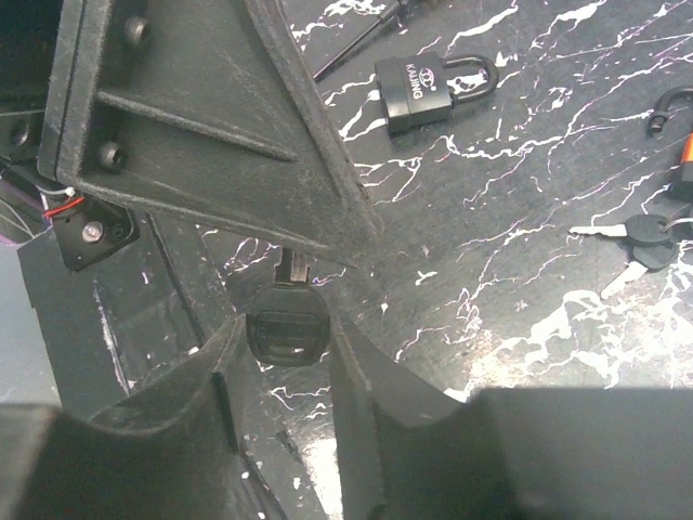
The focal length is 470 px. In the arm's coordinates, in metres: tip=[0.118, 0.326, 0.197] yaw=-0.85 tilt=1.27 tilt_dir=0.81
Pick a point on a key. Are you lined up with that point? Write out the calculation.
Key: at (289, 334)
Spot straight below the gripper: (271, 320)
Gap right in the picture ~ 0.006 m
Gap up in the picture ~ -0.004 m
Picture right, in the arm's axes = (cos(yaw), sin(yaw)) = (cos(-0.85), sin(-0.85)) = (0.660, -0.751)
Picture up, in the arm's axes = (-sin(yaw), cos(yaw)) = (0.751, 0.660)
Move = gap right * picture right + gap up * picture up = 0.006 * (0.660, -0.751) + (-0.004) * (0.751, 0.660) = (0.001, -0.007) m
Goal = tip + move = (0.118, 0.326) + (0.001, -0.007) = (0.119, 0.319) m
Distance to move = sqrt(0.001**2 + (-0.007)**2) = 0.007 m
Lined up (within 0.02 m)? 0.007 < 0.02, so yes
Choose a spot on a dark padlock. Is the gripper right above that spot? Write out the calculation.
Dark padlock: at (427, 86)
Spot straight below the gripper: (271, 320)
Gap right in the picture ~ 0.071 m
Gap up in the picture ~ 0.209 m
Picture right, in the arm's axes = (cos(yaw), sin(yaw)) = (cos(-0.85), sin(-0.85)) = (0.660, -0.751)
Picture up, in the arm's axes = (-sin(yaw), cos(yaw)) = (0.751, 0.660)
Move = gap right * picture right + gap up * picture up = 0.071 * (0.660, -0.751) + 0.209 * (0.751, 0.660) = (0.204, 0.085) m
Goal = tip + move = (0.118, 0.326) + (0.204, 0.085) = (0.322, 0.411) m
Distance to move = sqrt(0.204**2 + 0.085**2) = 0.221 m
Lined up (within 0.02 m)? 0.221 >= 0.02, so no
